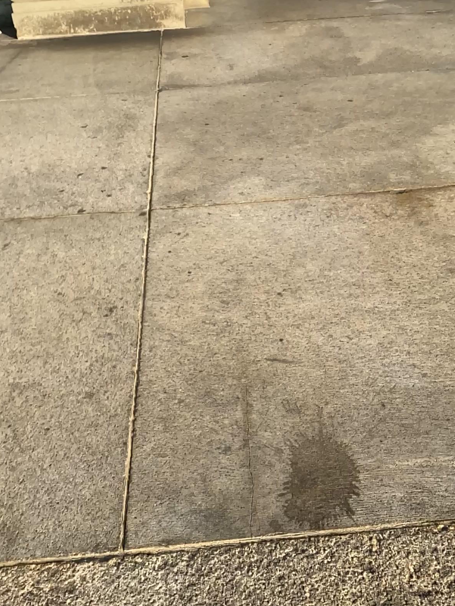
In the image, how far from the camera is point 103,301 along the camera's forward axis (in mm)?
1859

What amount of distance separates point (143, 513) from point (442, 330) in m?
0.92

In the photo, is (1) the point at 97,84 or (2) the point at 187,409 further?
(1) the point at 97,84

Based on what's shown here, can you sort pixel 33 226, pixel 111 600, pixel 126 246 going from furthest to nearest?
pixel 33 226
pixel 126 246
pixel 111 600

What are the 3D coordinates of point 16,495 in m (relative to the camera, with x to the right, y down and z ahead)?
(-0.44, 0.41, 1.31)

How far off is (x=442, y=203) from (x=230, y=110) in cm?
132

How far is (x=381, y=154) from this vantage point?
259 cm

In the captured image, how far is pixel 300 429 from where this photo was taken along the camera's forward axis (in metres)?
1.41

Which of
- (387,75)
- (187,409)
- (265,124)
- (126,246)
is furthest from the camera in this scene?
(387,75)

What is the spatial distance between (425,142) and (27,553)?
226 cm

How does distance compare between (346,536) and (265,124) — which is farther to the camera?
(265,124)

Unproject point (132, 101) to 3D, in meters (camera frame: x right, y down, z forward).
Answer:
(-0.51, -1.09, 3.30)

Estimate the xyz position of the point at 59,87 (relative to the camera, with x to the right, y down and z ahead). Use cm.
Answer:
(-98, -126, 358)

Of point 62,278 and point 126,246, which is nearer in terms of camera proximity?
point 62,278

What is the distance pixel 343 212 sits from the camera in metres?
2.22

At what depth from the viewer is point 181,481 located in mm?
1316

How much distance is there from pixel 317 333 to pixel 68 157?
5.27 feet

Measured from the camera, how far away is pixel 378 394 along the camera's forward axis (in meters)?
1.49

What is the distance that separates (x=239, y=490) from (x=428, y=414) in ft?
1.57

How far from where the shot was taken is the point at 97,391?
1.55m

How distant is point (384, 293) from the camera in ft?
5.95

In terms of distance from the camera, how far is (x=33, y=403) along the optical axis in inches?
60.4

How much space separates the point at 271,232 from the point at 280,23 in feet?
10.6
